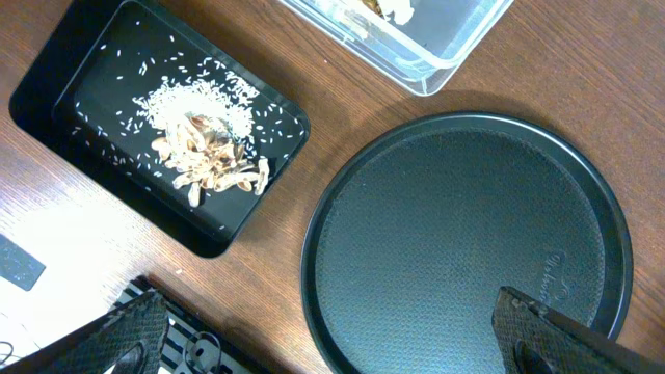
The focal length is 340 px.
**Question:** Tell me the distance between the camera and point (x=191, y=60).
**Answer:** From the look of it, point (x=191, y=60) is 37.4 cm from the camera.

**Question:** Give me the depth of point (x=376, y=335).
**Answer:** From the look of it, point (x=376, y=335) is 39.4 cm from the camera.

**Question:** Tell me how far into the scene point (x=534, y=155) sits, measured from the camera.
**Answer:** The distance between the lens and point (x=534, y=155) is 37.7 cm.

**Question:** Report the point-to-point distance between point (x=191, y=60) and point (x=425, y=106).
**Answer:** The straight-line distance between point (x=191, y=60) and point (x=425, y=106) is 26.6 cm.

